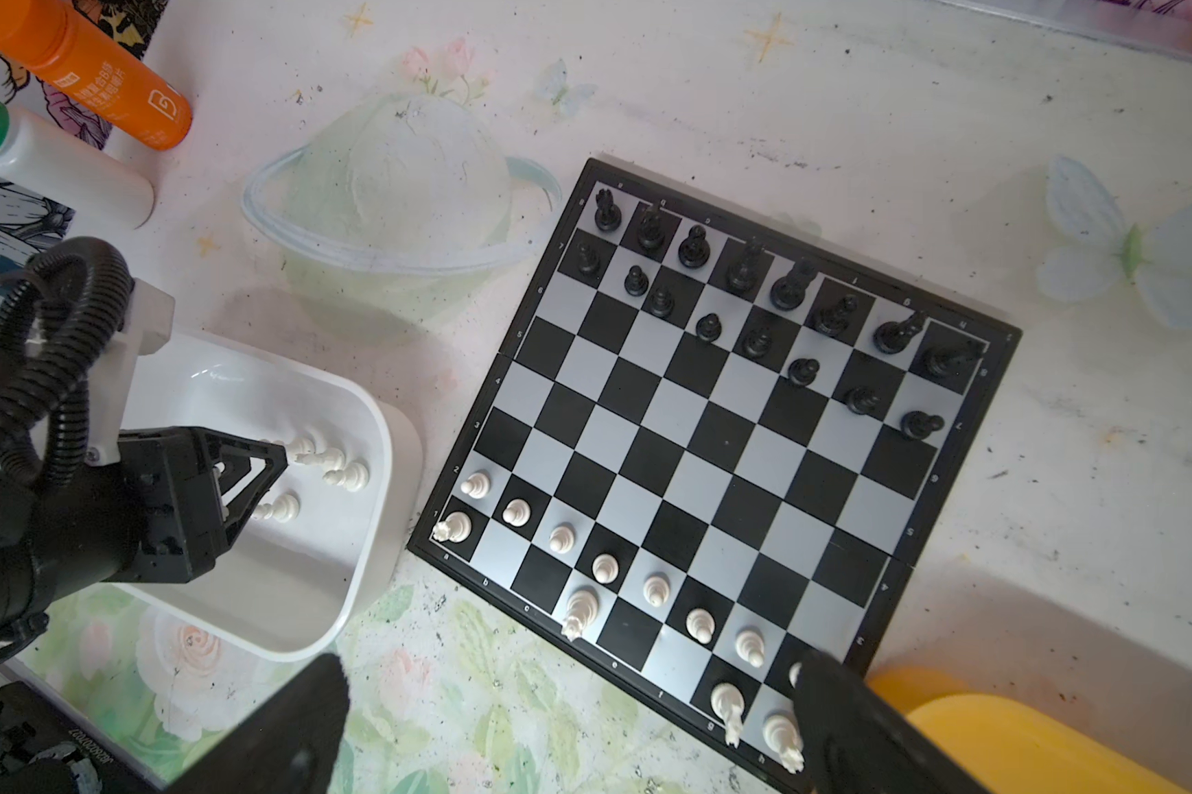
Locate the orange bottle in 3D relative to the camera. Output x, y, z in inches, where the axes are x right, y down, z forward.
(-14.2, -9.6, 12.1)
